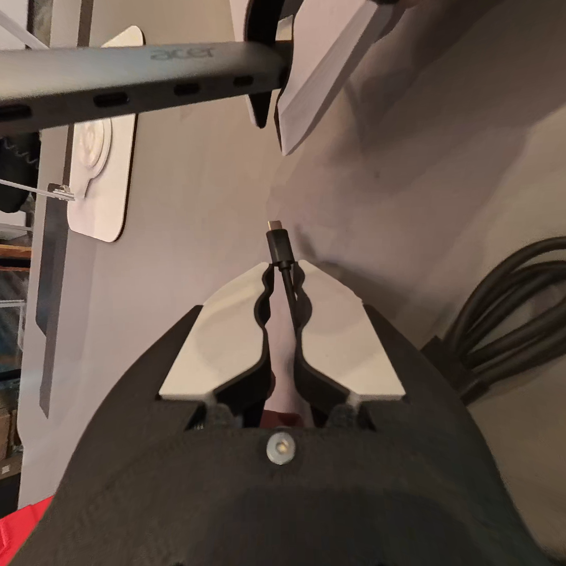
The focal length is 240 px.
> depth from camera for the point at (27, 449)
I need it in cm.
Looks like 46.9 centimetres.
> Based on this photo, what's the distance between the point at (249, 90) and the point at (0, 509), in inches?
Estimated: 48.9 inches.
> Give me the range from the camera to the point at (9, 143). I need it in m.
Maybe 1.053 metres.
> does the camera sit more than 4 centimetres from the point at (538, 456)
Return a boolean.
True
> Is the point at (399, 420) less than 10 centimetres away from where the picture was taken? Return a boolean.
True
